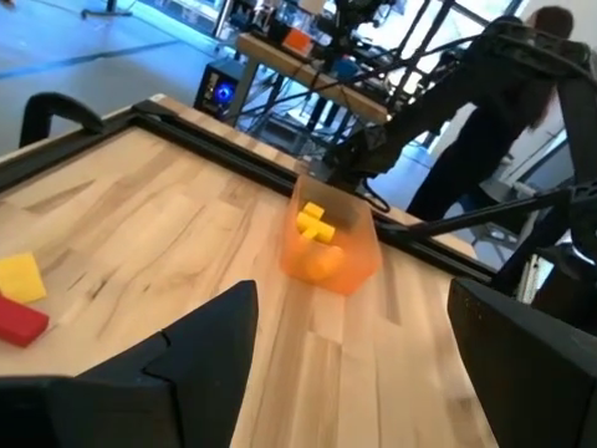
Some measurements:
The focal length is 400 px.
Say someone nudges the yellow block at (19, 276) straight toward the middle of the picture. Would it slide left or right?
Right
With pixel x increasing to the right, is the yellow block at (19, 276)'s x-coordinate minus the image centre's x negative or positive?
Negative
